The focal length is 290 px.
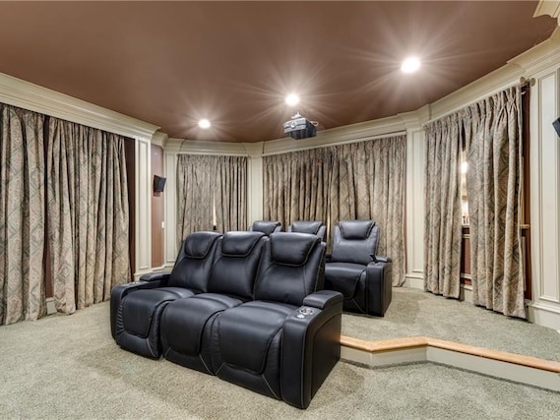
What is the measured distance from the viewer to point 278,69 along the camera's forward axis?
2.80 meters

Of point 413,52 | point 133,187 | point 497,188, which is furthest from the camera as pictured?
point 133,187

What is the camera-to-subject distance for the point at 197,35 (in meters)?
2.27

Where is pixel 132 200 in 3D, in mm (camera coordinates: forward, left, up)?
(4332, 2265, 150)

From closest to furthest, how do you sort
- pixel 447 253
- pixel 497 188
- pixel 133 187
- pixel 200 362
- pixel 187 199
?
pixel 200 362, pixel 497 188, pixel 447 253, pixel 133 187, pixel 187 199

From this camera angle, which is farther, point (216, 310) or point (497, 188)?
point (497, 188)

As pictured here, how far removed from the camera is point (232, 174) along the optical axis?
5855mm

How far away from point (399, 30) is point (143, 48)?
6.86 feet

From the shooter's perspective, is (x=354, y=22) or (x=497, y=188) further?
(x=497, y=188)

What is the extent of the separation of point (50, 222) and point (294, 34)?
10.9ft

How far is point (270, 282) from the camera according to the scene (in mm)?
2401

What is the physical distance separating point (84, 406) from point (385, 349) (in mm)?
2066

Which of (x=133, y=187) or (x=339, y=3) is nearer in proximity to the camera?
(x=339, y=3)

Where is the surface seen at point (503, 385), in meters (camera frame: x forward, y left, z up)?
(2.01, -1.51, -1.19)

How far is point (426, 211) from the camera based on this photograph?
160 inches

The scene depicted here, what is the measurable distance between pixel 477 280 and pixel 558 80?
2.06 meters

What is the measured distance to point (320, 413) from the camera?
1.70 meters

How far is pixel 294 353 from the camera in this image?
1684 mm

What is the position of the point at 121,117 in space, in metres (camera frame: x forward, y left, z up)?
(4.00, 2.25, 1.31)

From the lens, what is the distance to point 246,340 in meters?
1.83

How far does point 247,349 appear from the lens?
182cm

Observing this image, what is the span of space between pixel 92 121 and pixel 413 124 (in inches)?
175

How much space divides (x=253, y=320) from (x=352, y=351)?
94 centimetres
